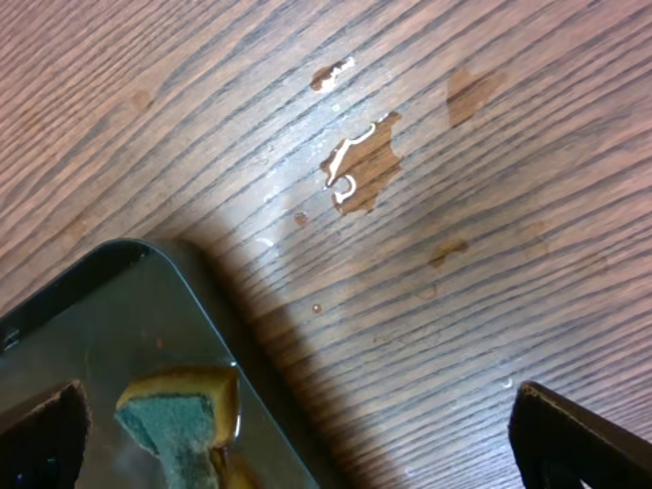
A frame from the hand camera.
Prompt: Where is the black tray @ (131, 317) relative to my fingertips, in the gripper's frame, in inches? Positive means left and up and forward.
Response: [+3.3, -2.2, +4.5]

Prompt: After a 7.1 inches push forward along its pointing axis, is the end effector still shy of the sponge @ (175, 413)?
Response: No.

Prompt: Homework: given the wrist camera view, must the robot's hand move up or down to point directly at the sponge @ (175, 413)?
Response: down

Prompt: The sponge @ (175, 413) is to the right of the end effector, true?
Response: No.

